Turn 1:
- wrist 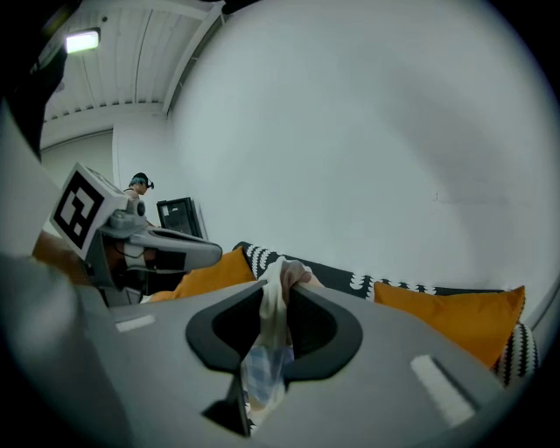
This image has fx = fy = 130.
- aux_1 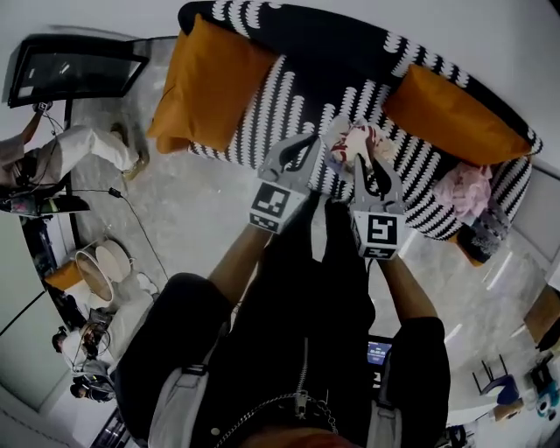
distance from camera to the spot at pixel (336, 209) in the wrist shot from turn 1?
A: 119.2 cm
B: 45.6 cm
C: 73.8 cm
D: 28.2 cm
B
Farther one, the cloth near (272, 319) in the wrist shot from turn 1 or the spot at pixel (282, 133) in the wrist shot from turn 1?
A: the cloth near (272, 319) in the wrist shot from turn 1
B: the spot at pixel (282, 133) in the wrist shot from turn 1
B
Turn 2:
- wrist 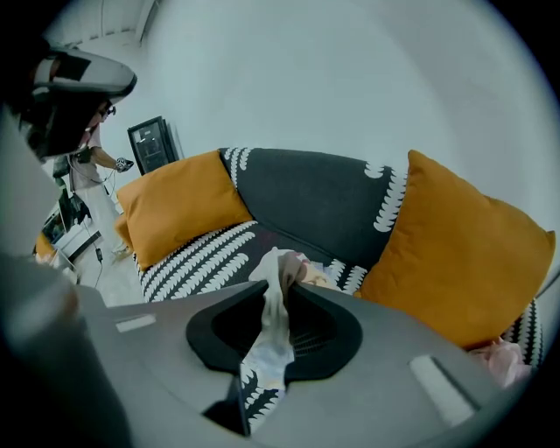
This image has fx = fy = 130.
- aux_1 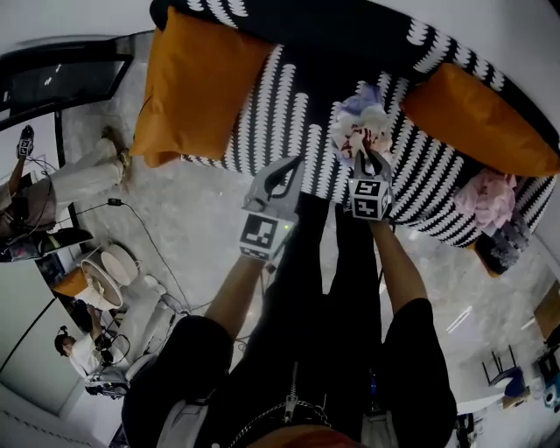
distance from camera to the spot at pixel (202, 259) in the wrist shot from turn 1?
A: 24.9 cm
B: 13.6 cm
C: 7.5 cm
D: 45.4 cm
B
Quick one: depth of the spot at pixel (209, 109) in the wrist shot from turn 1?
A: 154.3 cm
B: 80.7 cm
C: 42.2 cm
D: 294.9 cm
B
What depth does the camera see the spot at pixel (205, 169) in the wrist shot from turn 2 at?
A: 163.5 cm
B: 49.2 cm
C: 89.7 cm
B
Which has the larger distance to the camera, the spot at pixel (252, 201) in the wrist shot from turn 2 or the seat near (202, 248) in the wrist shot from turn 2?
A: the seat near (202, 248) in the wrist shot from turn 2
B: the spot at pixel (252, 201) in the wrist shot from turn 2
B
